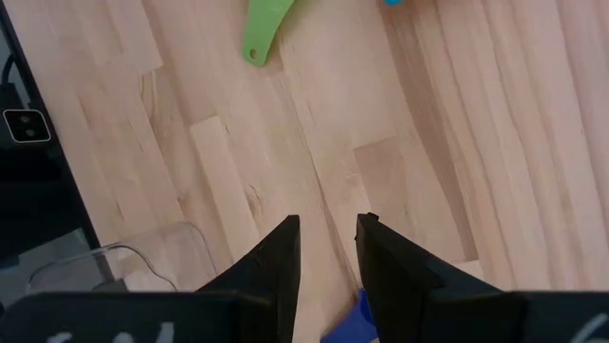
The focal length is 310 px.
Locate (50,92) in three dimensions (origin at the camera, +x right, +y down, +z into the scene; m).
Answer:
(-0.338, -0.109, 0.411)

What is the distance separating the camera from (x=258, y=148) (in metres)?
0.358

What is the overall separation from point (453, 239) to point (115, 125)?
0.430m

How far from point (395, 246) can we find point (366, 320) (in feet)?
0.995

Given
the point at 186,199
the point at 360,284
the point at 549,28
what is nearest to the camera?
the point at 549,28

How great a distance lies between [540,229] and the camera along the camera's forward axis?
0.306m

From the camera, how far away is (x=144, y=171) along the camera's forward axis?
398mm

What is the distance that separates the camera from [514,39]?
0.932ft

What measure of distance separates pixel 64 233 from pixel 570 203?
24.24 inches

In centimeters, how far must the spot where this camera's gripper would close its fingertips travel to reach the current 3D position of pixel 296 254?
2.9

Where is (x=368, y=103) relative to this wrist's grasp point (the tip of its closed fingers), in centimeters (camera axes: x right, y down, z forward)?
(5.9, -9.2, 21.4)

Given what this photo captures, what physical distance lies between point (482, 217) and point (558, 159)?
8.7cm

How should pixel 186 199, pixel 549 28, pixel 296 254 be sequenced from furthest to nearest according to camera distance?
1. pixel 186 199
2. pixel 549 28
3. pixel 296 254

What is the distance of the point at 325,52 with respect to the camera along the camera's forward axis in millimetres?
324

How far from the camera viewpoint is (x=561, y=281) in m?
0.310

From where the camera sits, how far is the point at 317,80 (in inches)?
13.02

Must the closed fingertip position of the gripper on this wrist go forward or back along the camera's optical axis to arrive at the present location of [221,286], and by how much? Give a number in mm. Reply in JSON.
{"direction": "back", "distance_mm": 49}

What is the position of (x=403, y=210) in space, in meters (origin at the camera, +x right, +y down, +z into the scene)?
(0.110, 0.039, 0.333)

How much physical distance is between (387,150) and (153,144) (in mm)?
285

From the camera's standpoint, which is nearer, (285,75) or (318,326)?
(285,75)

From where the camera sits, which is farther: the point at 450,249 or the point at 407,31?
the point at 450,249

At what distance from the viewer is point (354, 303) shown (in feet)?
1.193

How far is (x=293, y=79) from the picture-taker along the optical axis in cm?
33.6

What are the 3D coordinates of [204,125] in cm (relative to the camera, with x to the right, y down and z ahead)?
(-11.7, -5.8, 36.8)

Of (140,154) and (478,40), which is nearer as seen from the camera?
(478,40)

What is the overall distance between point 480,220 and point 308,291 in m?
0.208

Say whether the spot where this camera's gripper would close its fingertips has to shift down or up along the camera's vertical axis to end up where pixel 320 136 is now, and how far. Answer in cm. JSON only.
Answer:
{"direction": "up", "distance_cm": 5.9}
